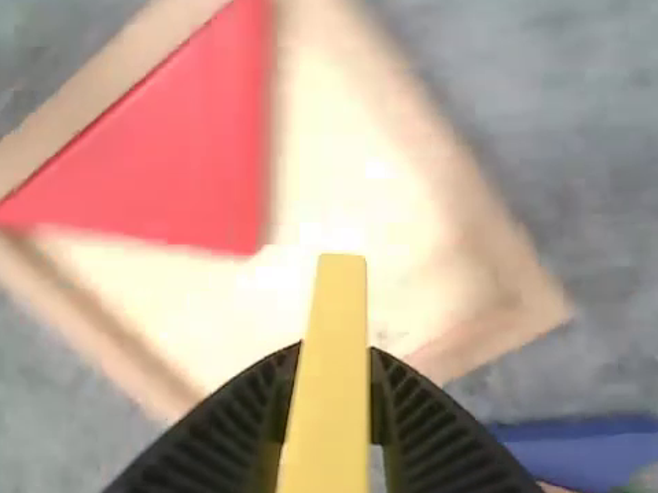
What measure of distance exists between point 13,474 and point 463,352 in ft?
0.537

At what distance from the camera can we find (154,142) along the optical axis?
155 millimetres

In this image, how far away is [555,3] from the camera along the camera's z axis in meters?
0.143

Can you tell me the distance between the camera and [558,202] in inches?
6.42

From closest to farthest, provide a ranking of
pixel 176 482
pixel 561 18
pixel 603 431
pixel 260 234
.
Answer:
pixel 176 482 < pixel 561 18 < pixel 260 234 < pixel 603 431

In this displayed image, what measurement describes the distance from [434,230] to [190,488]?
3.95 inches

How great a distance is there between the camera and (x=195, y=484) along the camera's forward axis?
8.7cm

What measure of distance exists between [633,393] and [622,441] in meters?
0.015

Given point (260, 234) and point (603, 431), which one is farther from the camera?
point (603, 431)

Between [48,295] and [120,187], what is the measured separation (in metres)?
0.042

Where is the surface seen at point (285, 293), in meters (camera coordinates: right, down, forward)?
(-0.013, 0.013, 0.180)

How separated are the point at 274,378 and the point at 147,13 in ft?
0.290

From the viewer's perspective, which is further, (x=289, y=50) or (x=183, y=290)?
(x=183, y=290)

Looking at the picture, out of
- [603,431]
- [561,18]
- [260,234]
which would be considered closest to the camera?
[561,18]

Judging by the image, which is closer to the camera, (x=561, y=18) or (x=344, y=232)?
(x=561, y=18)

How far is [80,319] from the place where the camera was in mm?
181

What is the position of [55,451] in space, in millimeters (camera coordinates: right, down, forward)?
(-93, 70, 216)

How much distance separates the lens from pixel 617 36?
14.5 cm

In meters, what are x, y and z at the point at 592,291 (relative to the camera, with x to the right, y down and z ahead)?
(0.075, 0.013, 0.174)

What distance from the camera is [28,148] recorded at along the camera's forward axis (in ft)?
0.522

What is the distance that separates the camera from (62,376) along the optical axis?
0.662 ft

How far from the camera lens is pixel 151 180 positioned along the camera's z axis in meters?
0.160

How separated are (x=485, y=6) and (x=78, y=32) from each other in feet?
0.319
